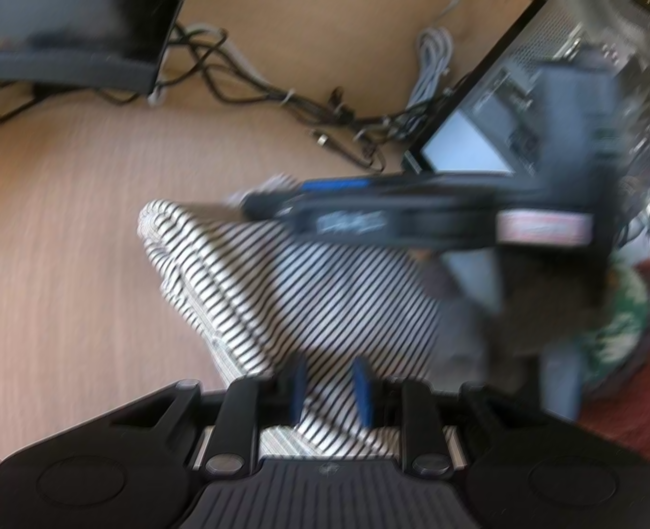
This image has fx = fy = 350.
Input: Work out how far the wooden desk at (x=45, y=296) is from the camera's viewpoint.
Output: 6 inches
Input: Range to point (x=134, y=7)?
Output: 5 inches
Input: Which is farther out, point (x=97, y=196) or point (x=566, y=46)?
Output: point (x=566, y=46)
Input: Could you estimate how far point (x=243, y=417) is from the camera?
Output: 3 inches
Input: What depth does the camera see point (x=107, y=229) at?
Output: 8 inches
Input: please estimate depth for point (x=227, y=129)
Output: 13 inches
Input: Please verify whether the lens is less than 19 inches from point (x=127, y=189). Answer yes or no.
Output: yes
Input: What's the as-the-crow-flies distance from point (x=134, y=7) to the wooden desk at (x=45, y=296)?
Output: 6 inches
